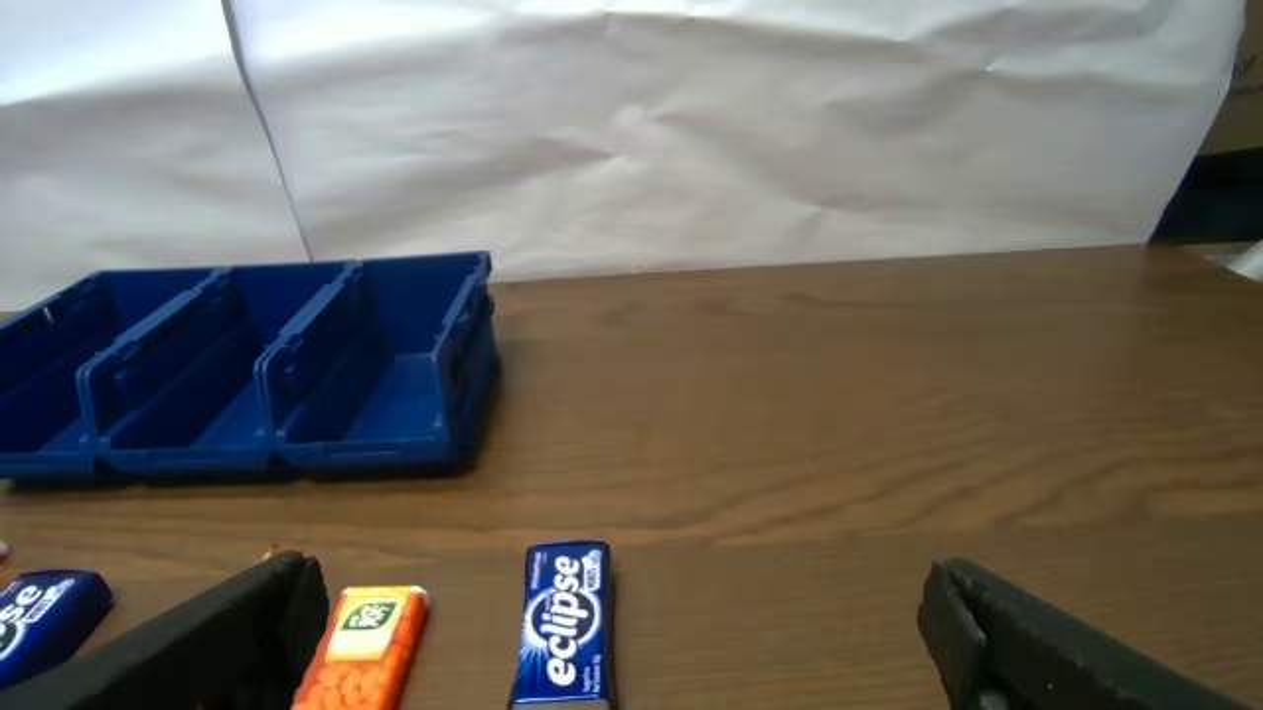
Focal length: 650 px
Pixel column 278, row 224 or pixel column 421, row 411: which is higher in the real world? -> Pixel column 278, row 224
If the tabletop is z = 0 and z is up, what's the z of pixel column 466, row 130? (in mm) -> About 144 millimeters
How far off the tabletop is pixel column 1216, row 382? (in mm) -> About 0 millimeters
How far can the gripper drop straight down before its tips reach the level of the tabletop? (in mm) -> About 168 millimeters
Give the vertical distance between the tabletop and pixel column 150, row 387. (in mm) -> About 51 millimeters
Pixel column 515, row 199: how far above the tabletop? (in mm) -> About 82 millimeters
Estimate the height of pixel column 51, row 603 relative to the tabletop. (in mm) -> About 22 millimeters
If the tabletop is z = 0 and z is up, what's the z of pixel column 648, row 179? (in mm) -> About 91 millimeters
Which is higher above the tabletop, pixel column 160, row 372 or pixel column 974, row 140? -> Pixel column 974, row 140
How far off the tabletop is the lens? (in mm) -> About 244 millimeters
